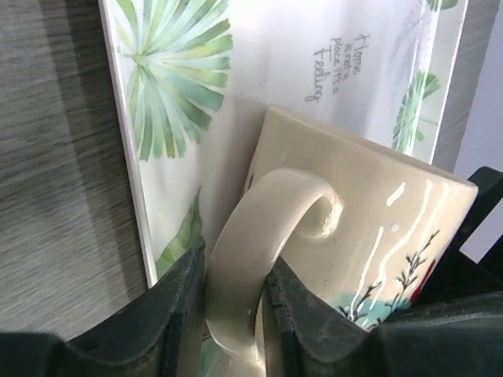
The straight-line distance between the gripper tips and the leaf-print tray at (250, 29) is 9.6 cm.
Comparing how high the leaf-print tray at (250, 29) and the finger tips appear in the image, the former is higher.
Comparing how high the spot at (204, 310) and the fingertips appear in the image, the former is lower.
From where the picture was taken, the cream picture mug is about 15.9 cm away.
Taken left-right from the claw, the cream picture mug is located 4.1 cm to the right.
